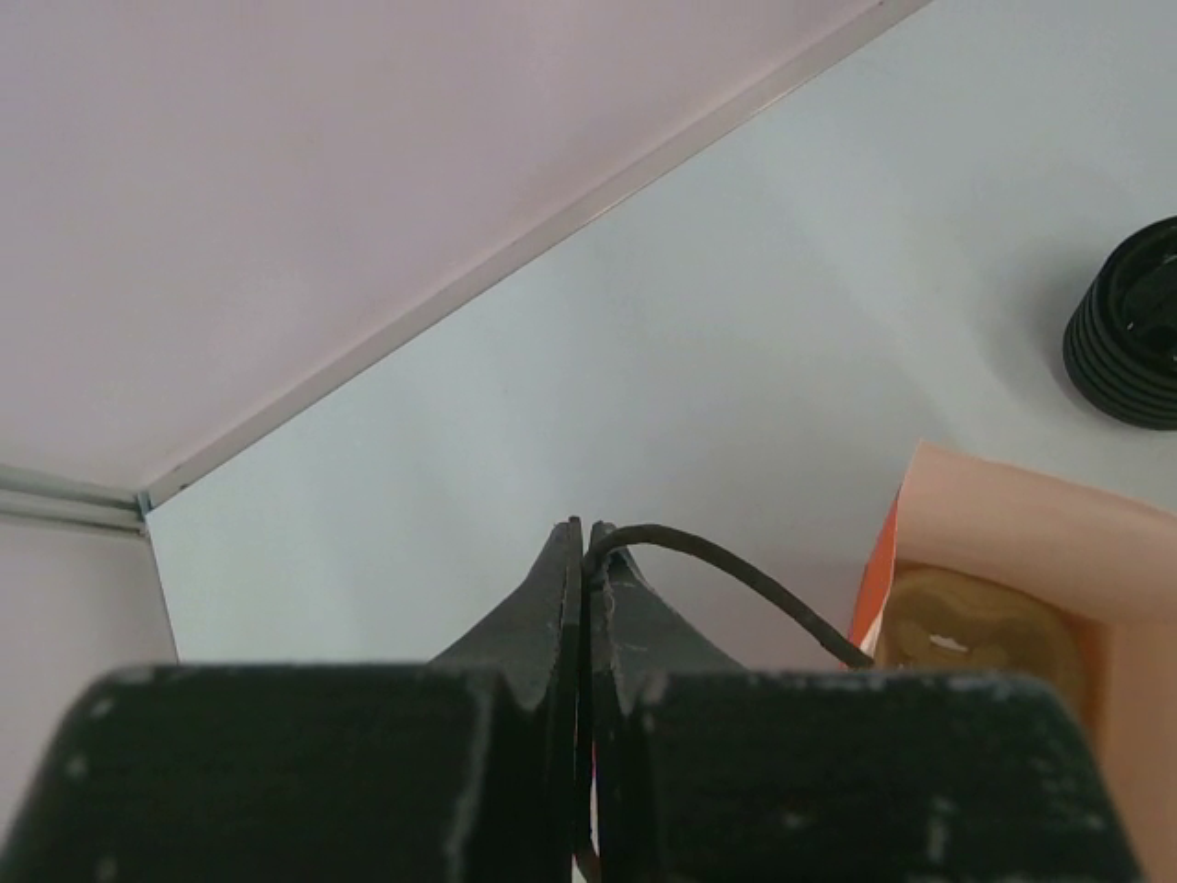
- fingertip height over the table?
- The tips are 30.3 centimeters up.
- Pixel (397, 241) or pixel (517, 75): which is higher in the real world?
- It's pixel (517, 75).
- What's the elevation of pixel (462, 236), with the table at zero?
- Its height is 2.8 centimeters.
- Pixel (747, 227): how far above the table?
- It's 0.0 centimeters up.
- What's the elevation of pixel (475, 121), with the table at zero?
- It's 10.6 centimeters up.
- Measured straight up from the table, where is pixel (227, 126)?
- Its height is 19.7 centimeters.
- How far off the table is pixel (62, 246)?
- It's 19.8 centimeters up.
